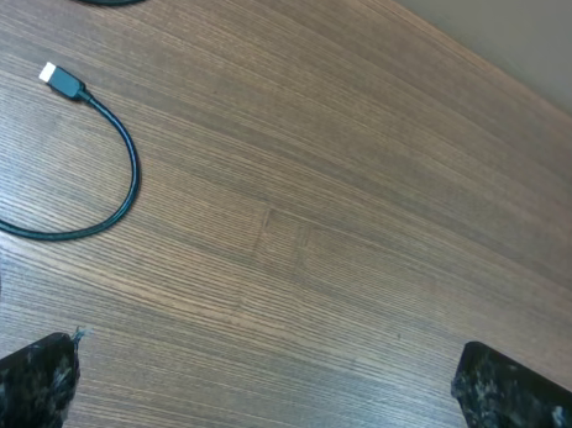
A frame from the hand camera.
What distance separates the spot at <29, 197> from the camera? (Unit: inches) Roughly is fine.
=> 10 inches
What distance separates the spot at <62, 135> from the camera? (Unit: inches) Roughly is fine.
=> 11 inches
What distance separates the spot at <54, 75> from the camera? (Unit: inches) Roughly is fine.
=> 10 inches
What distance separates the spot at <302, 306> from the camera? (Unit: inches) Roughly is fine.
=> 12 inches
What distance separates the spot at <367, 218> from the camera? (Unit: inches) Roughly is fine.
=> 14 inches
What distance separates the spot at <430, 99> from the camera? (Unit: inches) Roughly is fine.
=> 17 inches
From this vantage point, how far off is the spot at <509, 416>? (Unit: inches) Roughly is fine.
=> 3 inches
